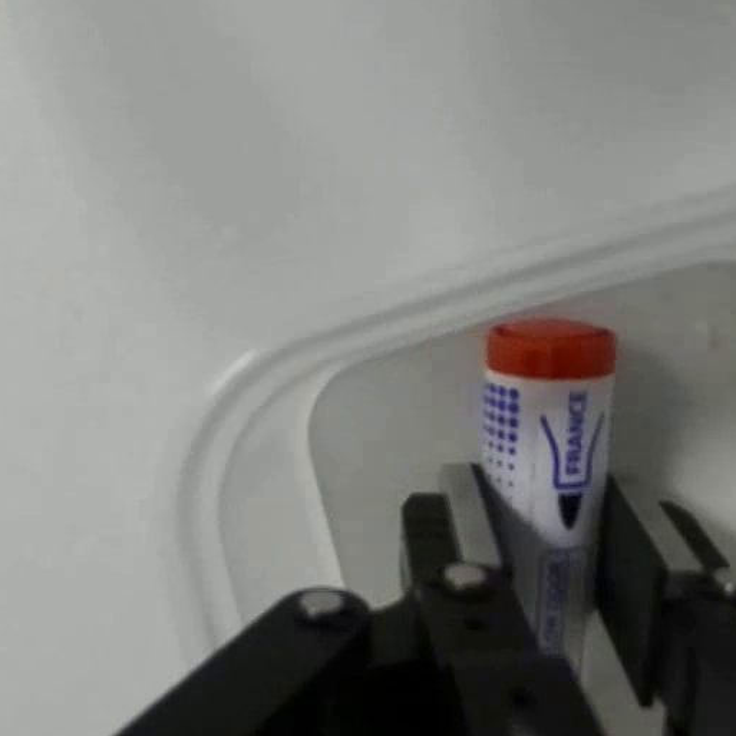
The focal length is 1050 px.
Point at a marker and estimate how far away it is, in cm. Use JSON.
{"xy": [551, 357], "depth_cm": 15.2}
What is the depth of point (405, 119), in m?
0.165
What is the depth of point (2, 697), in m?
0.188
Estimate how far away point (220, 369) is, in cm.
17.4
